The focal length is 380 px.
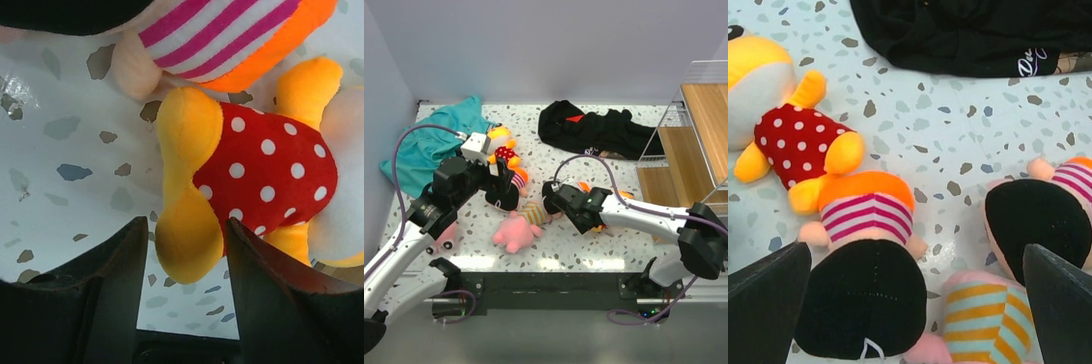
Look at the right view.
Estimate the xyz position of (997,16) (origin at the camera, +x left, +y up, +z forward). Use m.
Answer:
(-0.116, 0.221, 0.496)

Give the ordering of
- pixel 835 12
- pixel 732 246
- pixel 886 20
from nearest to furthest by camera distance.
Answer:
pixel 732 246, pixel 886 20, pixel 835 12

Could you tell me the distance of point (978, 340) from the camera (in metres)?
0.298

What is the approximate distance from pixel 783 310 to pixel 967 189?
1.071 ft

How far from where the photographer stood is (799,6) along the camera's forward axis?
505mm

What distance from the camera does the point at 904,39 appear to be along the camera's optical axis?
0.461m

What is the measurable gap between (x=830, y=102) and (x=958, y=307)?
10.85 inches

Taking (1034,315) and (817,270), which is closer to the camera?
(1034,315)

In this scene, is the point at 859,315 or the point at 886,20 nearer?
the point at 859,315

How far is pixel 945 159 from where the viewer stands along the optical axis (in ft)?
1.449

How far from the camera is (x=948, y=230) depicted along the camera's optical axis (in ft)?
1.339

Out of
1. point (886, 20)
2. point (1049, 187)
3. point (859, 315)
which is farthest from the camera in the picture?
point (886, 20)

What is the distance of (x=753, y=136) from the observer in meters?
0.379

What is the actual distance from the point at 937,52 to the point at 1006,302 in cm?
32.8

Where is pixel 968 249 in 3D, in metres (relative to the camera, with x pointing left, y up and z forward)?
(-0.064, -0.073, 0.402)

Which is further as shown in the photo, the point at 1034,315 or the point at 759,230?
the point at 759,230

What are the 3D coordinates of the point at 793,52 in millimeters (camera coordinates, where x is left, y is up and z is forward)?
(143, 159, 474)

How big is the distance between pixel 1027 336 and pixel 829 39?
1.353 ft

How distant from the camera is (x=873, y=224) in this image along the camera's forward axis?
327 mm

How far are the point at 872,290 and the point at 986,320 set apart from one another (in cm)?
9.9

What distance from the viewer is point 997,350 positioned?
0.292m

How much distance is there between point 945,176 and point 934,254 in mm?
91

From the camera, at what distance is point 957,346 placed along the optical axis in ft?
1.002
